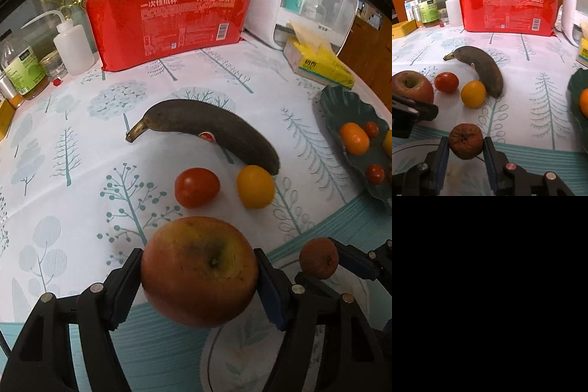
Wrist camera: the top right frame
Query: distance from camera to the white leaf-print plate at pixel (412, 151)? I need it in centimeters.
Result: Maybe 12.9 centimeters.
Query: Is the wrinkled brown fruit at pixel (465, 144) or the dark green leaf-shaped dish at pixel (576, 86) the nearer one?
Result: It looks like the wrinkled brown fruit is nearer.
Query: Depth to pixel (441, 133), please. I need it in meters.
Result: Looks like 0.149 meters.
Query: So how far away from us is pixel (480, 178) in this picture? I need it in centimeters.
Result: Roughly 11.6 centimeters from the viewpoint.
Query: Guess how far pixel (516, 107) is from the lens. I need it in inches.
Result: It's about 7.0 inches away.
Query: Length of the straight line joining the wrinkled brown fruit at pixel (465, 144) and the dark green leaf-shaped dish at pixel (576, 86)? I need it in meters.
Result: About 0.186 meters apart.
